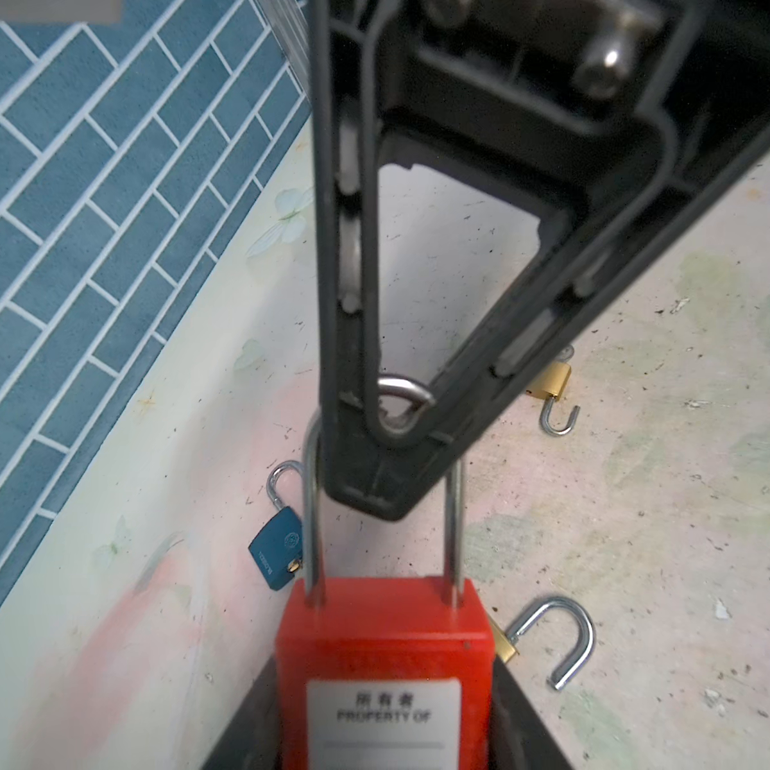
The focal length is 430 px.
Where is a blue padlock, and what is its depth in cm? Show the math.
Position in the image: (276, 549)
Endpoints: (274, 590), (277, 465)
Span in the image = sqrt((277 - 274)**2 + (590 - 465)**2) = 125 px
Real span ~ 8.7 cm
Depth = focal length * real span / span in the image = 430 * 8.7 / 125 = 29.9 cm
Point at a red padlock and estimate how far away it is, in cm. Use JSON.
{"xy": [387, 650], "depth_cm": 7.6}
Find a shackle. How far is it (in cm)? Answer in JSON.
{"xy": [549, 602], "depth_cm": 20.3}
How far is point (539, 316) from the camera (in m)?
0.066
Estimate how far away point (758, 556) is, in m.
0.178
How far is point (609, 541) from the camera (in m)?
0.205
